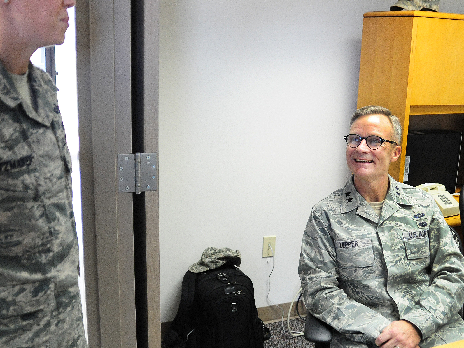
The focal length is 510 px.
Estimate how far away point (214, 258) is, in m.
2.371
